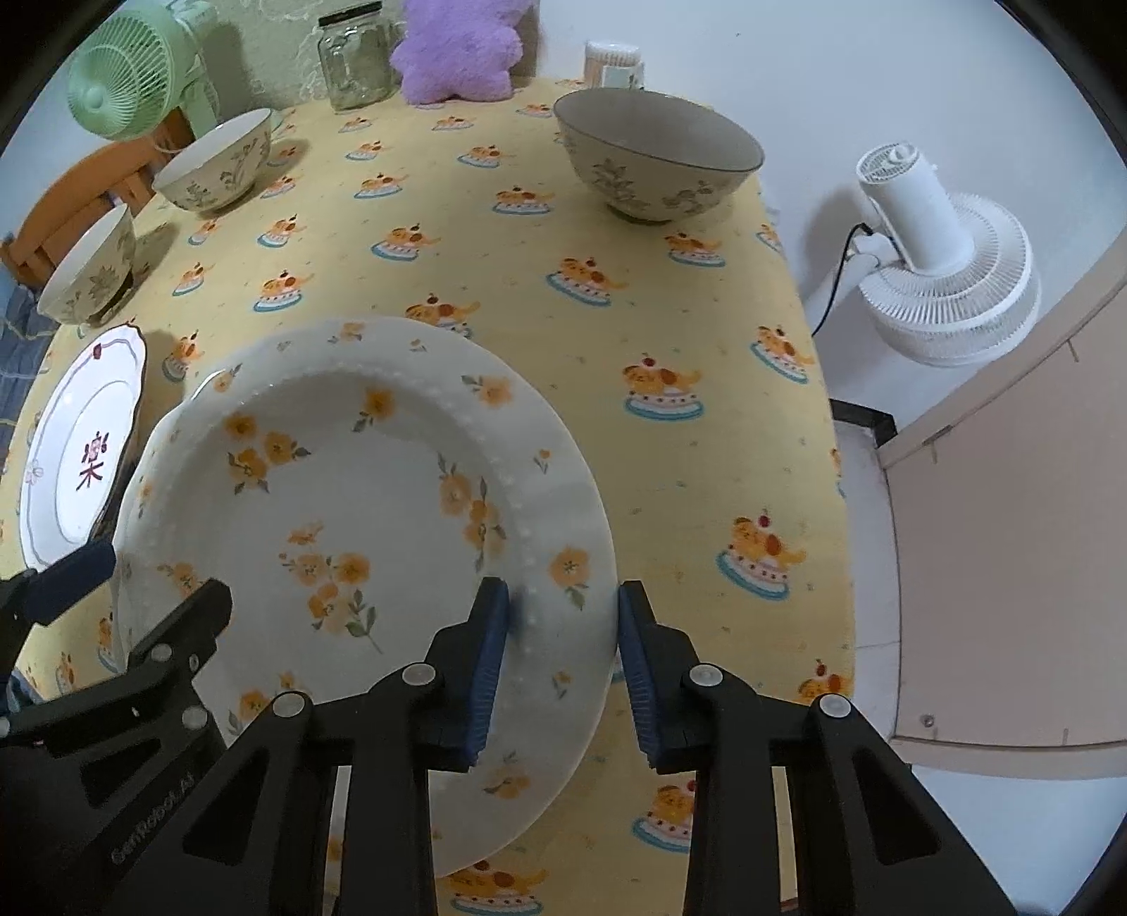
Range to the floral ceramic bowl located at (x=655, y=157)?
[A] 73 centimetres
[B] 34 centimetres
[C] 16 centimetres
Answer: C
